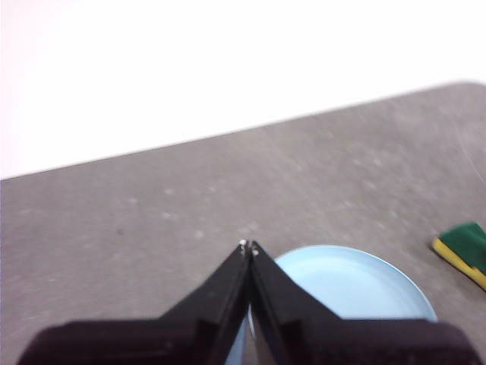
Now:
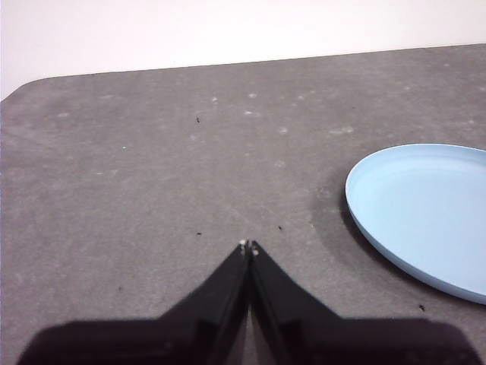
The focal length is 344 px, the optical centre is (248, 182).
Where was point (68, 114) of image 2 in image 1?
out of view
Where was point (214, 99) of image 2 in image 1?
[133, 200]
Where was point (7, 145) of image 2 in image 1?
out of view
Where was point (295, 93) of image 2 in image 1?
[207, 184]
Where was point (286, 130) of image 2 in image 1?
[202, 233]
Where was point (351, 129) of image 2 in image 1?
[256, 225]
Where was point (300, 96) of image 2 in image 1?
[211, 188]
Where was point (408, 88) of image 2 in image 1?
[300, 168]
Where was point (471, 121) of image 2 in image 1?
[347, 202]
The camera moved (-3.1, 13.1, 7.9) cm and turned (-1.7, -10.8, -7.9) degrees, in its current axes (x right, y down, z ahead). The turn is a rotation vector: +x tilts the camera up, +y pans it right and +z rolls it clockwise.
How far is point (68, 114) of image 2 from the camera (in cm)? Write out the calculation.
Match in image 1: out of view, so can't triangulate
Depth ≈ 53.2 cm
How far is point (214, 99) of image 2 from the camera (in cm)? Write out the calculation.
Match in image 1: (133, 200)
Lens distortion: small
With the camera's turn undone = (133, 200) rotated by (1.7, 10.8, 7.9) degrees = (201, 178)
Parallax in y = 178 - 99 = 79 px
Pixels from centre = 178 - 182 = -4 px
Depth = (focal length * move down - pixels from centre * move ahead) / parallax = (344 * 13.1 - (-4) * 7.9) / 79 = (4506.4 - (-31.6)) / 79 = 4538 / 79 = 57.4 cm
